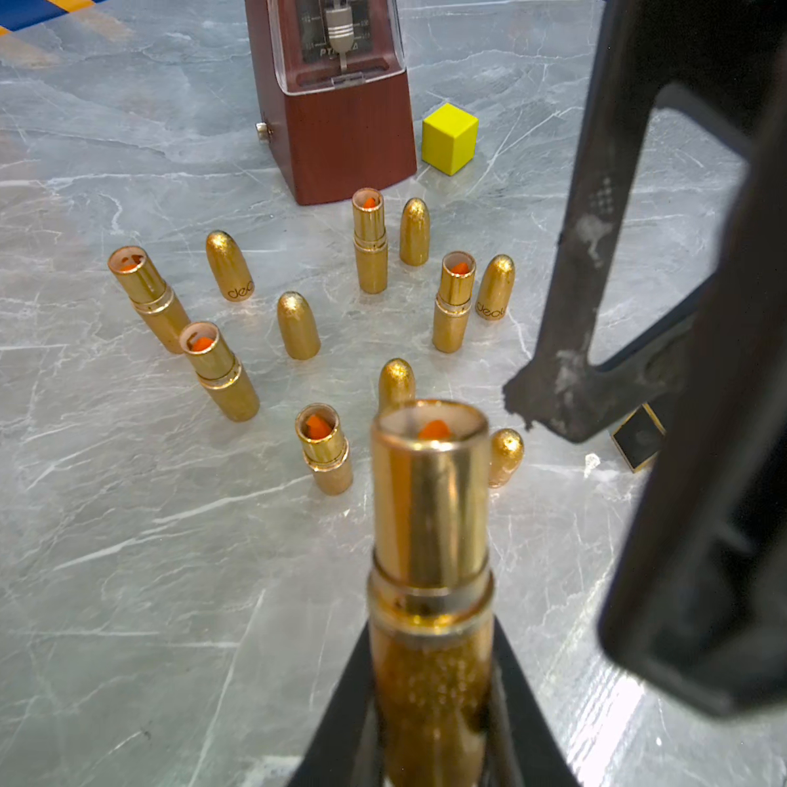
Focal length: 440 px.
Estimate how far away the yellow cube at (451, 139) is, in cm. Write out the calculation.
Physical span ≈ 3.9 cm
Opposite edges: (422, 135), (475, 143)
Span in pixels = √((475 − 422)² + (143 − 135)²) = 54 px
Depth = focal length × physical span / span in pixels = 440 × 3.9 / 54 = 31.8 cm
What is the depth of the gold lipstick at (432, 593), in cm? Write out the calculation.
Physical span ≈ 1.8 cm
Opposite edges: (367, 593), (493, 593)
Span in pixels = 493 − 367 = 126 px
Depth = focal length × physical span / span in pixels = 440 × 1.8 / 126 = 6.3 cm
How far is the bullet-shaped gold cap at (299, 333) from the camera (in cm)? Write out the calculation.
Physical span ≈ 3.8 cm
Opposite edges: (288, 292), (306, 358)
Span in pixels = √((306 − 288)² + (358 − 292)²) = 68 px
Depth = focal length × physical span / span in pixels = 440 × 3.8 / 68 = 24.6 cm
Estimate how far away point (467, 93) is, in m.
0.386
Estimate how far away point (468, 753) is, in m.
0.061
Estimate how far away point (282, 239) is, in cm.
29.1
